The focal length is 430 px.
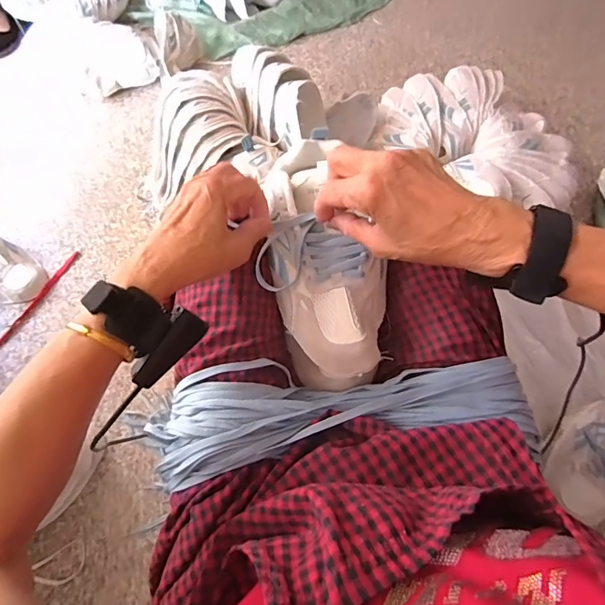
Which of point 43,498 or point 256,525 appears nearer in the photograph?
point 43,498

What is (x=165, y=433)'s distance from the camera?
1.328 feet

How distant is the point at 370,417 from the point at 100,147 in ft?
3.374

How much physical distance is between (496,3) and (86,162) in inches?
50.59

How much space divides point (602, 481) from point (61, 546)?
86.5 centimetres

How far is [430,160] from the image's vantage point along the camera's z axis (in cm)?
32.9

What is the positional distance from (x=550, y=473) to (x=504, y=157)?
0.585 metres

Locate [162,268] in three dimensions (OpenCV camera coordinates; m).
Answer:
(-0.102, -0.025, 0.310)

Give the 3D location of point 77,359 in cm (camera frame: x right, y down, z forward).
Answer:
(-14.5, 3.6, 27.1)

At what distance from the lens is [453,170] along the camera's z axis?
88.8 centimetres

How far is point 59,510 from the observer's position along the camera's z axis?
2.223ft

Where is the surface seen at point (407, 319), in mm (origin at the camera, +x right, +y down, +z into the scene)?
(105, 17, 440)

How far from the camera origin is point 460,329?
41.8 centimetres

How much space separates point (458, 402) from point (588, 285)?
0.159m

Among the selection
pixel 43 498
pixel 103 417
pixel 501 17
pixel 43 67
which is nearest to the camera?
pixel 43 498

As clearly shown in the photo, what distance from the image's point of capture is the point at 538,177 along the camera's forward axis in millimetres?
853

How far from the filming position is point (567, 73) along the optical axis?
1203 millimetres

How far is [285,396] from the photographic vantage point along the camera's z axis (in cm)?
41.2

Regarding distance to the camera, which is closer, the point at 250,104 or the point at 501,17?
the point at 250,104

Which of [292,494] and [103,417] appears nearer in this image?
[292,494]

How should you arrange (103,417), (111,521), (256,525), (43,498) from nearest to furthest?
(43,498), (256,525), (111,521), (103,417)

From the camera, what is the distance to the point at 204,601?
30.4 cm

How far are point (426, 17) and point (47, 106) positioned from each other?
3.677 ft
